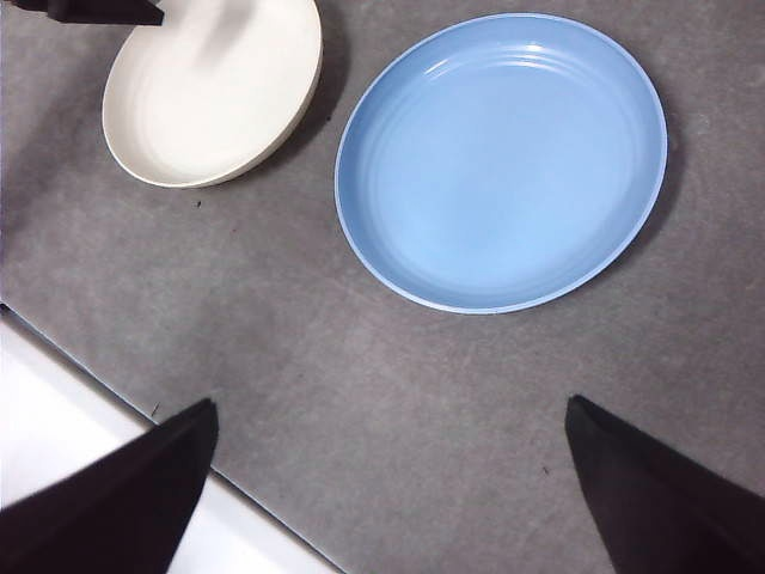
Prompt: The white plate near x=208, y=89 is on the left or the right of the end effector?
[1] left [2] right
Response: 1

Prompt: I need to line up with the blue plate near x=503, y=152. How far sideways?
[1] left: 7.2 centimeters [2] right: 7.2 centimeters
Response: 2

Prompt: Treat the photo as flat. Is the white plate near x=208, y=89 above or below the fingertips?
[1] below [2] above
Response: 2

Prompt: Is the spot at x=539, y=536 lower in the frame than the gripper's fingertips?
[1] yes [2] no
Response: 1

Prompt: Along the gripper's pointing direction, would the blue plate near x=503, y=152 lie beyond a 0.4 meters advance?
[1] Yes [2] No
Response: 2

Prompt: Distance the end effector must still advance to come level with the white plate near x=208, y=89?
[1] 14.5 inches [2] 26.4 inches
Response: 1

